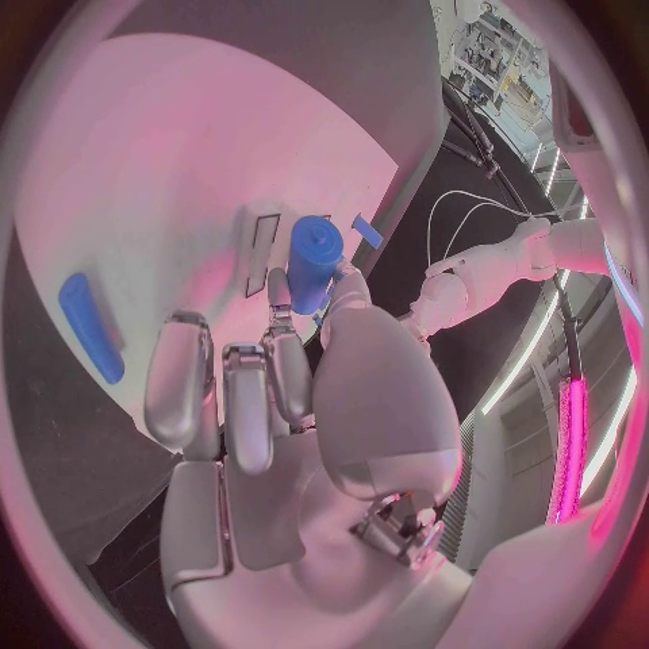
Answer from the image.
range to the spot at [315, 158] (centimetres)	11.6
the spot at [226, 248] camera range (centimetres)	10.4
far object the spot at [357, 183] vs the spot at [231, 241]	spot at [357, 183]
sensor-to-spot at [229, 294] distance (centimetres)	13.2
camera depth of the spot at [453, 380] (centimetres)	85.0
